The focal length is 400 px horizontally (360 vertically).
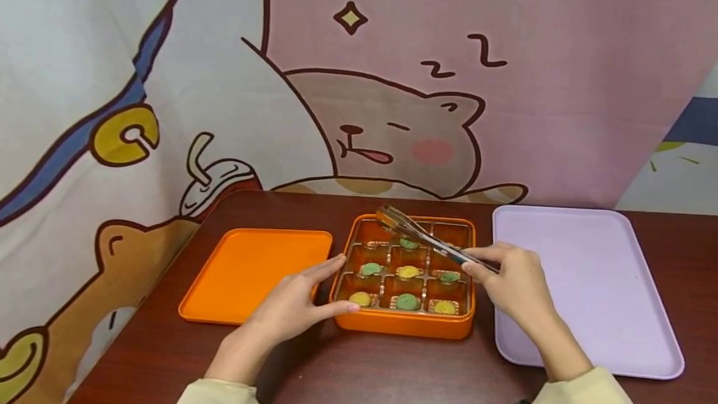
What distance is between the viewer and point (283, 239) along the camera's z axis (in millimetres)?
661

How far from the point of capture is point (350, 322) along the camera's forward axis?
0.526m

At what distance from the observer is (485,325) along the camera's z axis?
50.4 centimetres

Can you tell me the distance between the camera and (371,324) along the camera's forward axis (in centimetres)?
50.9

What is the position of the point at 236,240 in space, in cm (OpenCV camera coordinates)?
(-19.4, 6.8, 66.7)

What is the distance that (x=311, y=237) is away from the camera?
2.154ft

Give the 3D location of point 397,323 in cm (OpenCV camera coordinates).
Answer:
(4.8, 16.7, 48.8)

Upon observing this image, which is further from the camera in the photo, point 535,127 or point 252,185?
point 252,185

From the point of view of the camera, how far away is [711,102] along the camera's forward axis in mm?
450

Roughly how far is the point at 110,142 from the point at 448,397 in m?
0.530

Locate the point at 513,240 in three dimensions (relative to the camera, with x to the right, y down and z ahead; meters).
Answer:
(0.249, 0.068, 0.617)

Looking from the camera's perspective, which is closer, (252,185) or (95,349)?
(95,349)

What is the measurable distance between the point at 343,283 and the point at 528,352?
0.250 metres

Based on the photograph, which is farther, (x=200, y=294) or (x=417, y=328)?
(x=200, y=294)

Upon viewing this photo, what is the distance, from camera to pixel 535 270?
1.316 ft

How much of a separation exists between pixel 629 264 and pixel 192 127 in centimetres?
71.0

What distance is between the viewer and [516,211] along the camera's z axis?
0.640 metres

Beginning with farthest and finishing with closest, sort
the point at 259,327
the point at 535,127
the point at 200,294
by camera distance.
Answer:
the point at 200,294 > the point at 535,127 > the point at 259,327

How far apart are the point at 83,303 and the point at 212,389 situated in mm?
257

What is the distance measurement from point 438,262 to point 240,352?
0.306 metres

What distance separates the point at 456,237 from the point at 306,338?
262 millimetres

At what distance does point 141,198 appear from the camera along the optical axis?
1.931ft

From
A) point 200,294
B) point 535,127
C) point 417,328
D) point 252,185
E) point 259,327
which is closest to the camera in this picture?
point 259,327
